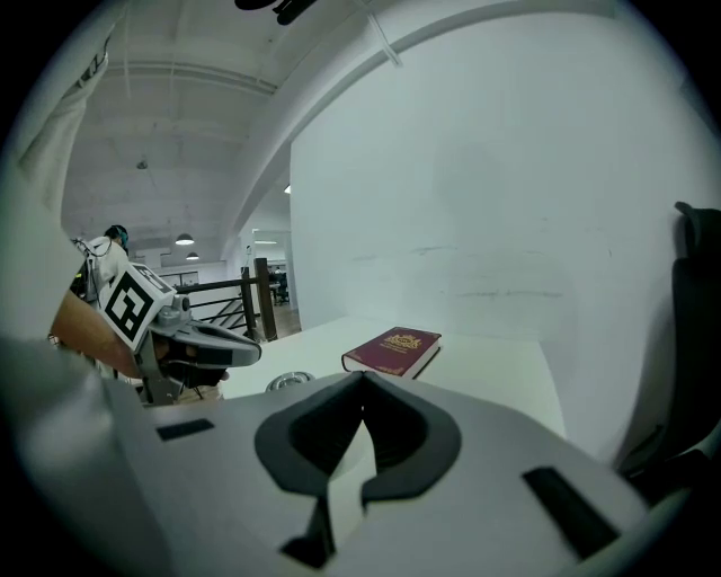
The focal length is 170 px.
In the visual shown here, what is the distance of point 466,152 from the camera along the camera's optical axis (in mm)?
407

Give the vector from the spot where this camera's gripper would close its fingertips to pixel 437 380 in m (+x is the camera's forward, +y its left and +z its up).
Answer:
(0.211, -0.162, -0.137)

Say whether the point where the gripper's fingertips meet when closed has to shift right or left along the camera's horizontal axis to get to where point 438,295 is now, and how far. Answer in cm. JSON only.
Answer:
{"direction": "right", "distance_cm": 26.3}

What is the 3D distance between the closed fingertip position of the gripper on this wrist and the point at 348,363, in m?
0.296

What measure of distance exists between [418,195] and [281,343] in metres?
0.732

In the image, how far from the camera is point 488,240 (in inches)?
16.71

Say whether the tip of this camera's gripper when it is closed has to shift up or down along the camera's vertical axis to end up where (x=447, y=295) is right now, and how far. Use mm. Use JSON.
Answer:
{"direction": "up", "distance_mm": 34}

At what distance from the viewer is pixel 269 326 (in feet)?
7.356

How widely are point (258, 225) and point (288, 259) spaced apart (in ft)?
4.361

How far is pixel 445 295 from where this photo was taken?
53.6 cm

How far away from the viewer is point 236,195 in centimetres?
258.6

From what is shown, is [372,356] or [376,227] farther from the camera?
[376,227]

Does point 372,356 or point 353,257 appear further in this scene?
point 353,257

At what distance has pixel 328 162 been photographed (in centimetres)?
84.3

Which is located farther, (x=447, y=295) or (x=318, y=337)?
(x=318, y=337)

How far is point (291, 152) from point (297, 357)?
157.1 centimetres

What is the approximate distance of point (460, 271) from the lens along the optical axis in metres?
0.495

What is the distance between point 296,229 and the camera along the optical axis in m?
1.156

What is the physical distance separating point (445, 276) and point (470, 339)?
21.6 centimetres

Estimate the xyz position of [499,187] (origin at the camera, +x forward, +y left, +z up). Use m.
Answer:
(0.372, -0.395, 0.298)

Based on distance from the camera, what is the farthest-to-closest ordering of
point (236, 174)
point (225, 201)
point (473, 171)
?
point (225, 201), point (236, 174), point (473, 171)

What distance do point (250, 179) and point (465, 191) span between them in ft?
8.624

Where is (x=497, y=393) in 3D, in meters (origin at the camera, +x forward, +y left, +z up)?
(0.237, -0.247, -0.192)

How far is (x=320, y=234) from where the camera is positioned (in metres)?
0.961

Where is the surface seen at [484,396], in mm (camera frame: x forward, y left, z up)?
(242, -221, -193)

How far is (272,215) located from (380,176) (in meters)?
4.678

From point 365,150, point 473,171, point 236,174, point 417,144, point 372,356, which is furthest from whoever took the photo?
point 236,174
